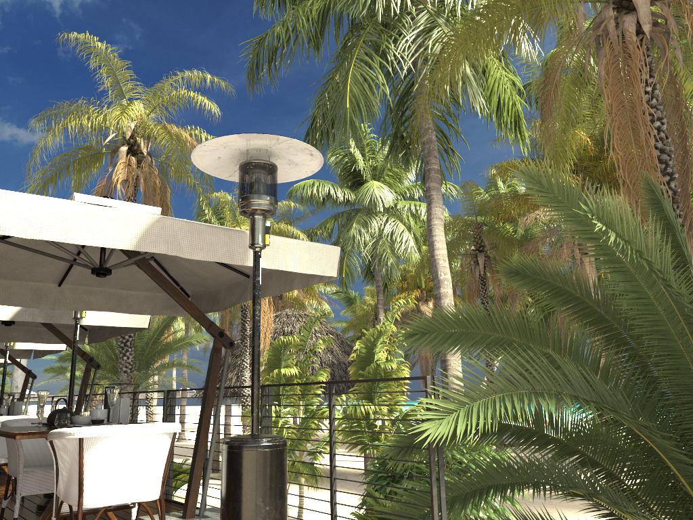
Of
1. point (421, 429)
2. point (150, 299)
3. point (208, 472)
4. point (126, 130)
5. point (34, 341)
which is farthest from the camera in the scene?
point (126, 130)

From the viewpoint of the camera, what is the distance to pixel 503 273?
580 centimetres

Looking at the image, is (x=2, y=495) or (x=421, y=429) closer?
(x=421, y=429)

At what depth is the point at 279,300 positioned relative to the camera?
95.4 ft

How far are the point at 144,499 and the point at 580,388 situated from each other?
2488 millimetres

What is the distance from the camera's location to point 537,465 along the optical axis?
12.9 ft

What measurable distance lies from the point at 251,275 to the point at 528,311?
25.4 metres

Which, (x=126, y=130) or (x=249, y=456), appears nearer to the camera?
(x=249, y=456)

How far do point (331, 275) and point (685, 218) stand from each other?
5258 millimetres

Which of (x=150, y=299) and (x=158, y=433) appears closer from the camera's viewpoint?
(x=158, y=433)

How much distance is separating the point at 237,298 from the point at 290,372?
7.35 metres

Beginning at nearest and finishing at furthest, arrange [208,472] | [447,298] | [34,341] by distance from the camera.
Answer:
1. [208,472]
2. [34,341]
3. [447,298]

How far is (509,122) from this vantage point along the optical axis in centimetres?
1372

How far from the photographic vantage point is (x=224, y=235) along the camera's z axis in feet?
11.5

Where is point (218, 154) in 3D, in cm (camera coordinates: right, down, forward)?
(-68, -50, 318)

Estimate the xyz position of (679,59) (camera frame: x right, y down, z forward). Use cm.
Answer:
(376, -214, 677)

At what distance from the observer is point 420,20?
40.9ft

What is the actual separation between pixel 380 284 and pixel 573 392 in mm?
25419

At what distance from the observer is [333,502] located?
361 cm

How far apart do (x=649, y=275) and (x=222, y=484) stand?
3.25 meters

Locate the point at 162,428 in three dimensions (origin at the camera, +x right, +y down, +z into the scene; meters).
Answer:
(-0.94, 0.92, 3.07)

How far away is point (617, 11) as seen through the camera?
23.8 feet

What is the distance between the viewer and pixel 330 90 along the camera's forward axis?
43.6 ft
